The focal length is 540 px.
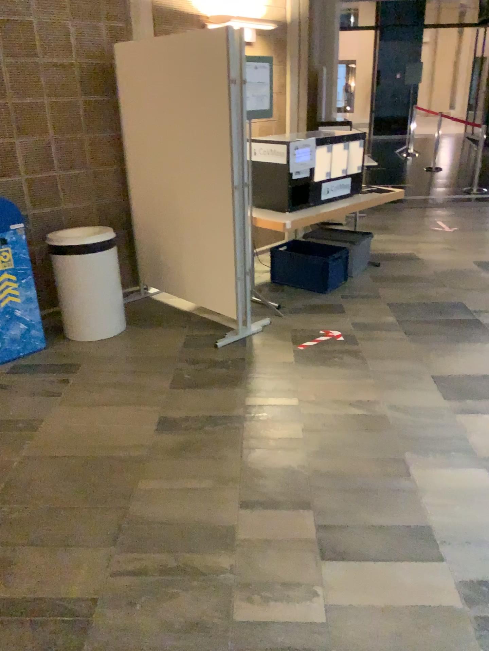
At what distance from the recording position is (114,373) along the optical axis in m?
3.36

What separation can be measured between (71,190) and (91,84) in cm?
79

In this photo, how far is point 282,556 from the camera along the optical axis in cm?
198

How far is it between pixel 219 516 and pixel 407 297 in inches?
112

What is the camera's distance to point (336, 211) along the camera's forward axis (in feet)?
14.6

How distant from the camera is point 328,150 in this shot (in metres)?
4.42

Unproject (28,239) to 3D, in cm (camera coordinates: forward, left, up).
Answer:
(393, 157, 58)

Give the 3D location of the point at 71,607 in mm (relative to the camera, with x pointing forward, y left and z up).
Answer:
(1806, 575, -969)

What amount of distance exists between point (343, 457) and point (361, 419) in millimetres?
343

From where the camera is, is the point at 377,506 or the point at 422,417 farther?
the point at 422,417

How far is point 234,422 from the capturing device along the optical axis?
2828 millimetres

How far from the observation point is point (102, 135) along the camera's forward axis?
13.6 ft

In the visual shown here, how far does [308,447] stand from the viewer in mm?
2594

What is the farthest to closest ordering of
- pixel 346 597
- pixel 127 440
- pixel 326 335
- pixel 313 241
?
1. pixel 313 241
2. pixel 326 335
3. pixel 127 440
4. pixel 346 597

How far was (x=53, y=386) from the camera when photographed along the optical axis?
3.21 meters

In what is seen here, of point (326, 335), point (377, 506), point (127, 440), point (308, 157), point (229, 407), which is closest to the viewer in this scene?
point (377, 506)

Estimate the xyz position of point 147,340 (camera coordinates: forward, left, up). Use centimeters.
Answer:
(381, 67, -16)

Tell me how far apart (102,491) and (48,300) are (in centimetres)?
213

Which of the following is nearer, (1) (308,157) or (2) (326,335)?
(2) (326,335)

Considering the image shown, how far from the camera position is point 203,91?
10.9 ft

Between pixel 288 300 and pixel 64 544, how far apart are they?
2.77 metres

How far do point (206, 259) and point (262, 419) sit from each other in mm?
1394

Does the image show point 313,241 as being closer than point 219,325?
No
